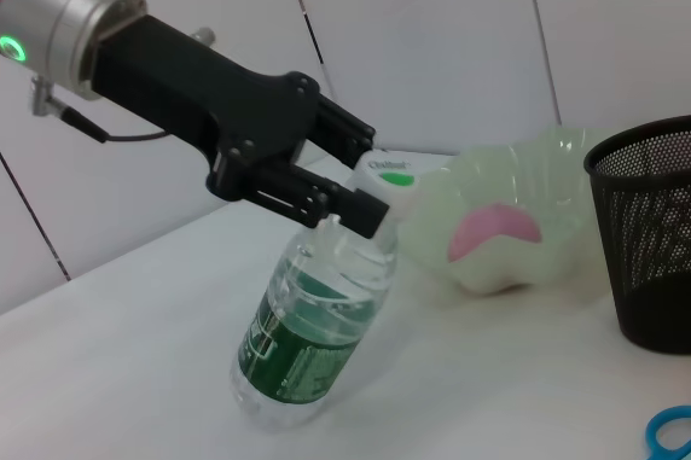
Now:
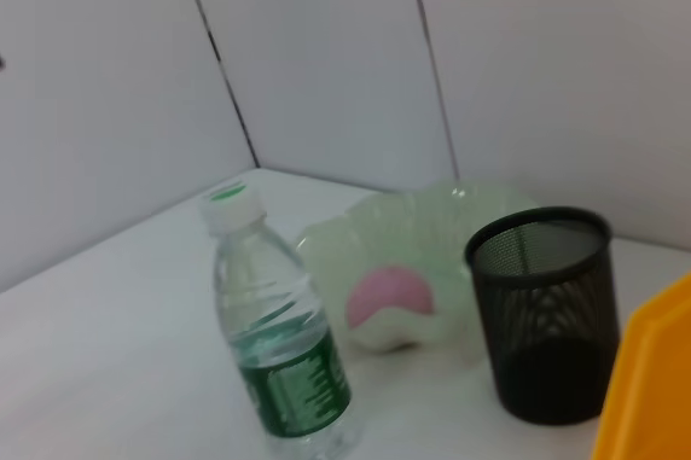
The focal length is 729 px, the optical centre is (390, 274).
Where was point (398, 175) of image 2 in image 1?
[494, 136]
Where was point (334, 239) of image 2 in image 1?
[431, 190]
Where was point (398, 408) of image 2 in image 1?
[507, 345]
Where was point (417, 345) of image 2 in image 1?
[525, 287]
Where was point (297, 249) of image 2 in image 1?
hidden
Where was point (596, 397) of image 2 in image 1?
out of view
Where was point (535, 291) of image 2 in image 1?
[671, 191]
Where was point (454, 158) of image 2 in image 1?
[557, 109]
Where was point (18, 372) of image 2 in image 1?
[119, 330]
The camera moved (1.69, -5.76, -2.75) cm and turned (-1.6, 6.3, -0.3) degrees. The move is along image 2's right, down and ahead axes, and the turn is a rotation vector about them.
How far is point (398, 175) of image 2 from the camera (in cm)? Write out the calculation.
Match in image 1: (494, 136)
Lens distortion: small
Corrected for the turn = (494, 136) rotated by (1.6, -6.3, 0.3) degrees = (414, 117)
Disparity in y = 117 - 175 = -58 px
Pixels from centre = 117 - 274 = -157 px
Depth = (focal length · move down - pixels from centre · move ahead) / disparity = (729 · (-5.76) - (-157) · (-2.75)) / (-58) = (-4199.04 - 431.75) / (-58) = -4630.79 / (-58) = 79.8 cm
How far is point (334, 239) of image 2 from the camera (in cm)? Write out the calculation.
Match in image 1: (431, 190)
Lens distortion: small
Corrected for the turn = (431, 190) rotated by (1.6, -6.3, 0.3) degrees = (351, 169)
Disparity in y = 169 - 239 = -70 px
Pixels from centre = 169 - 274 = -105 px
Depth = (focal length · move down - pixels from centre · move ahead) / disparity = (729 · (-5.76) - (-105) · (-2.75)) / (-70) = (-4199.04 - 288.75) / (-70) = -4487.79 / (-70) = 64.1 cm
